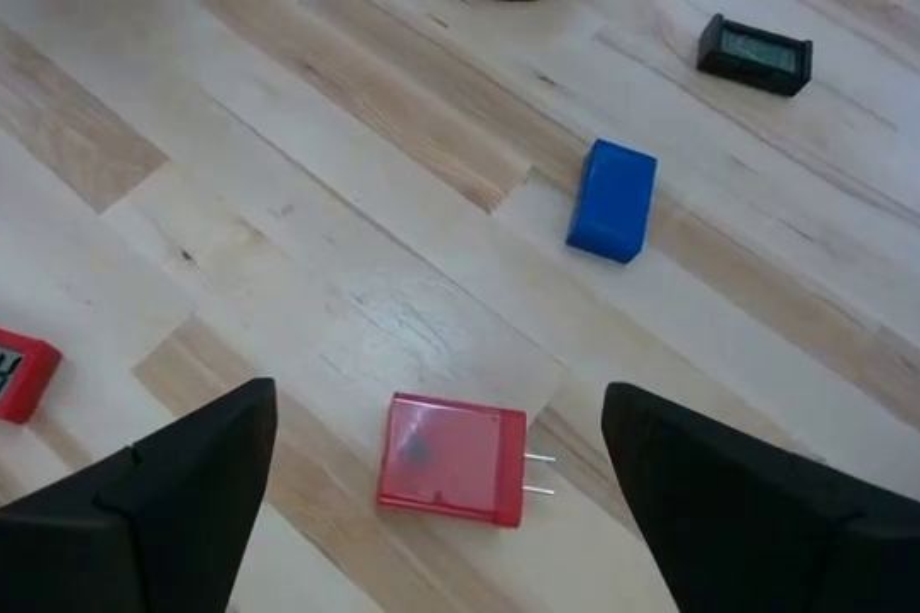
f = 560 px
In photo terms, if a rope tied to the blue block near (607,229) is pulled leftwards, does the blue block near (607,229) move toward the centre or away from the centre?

toward the centre

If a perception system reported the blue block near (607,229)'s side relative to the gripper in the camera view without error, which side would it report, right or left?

right

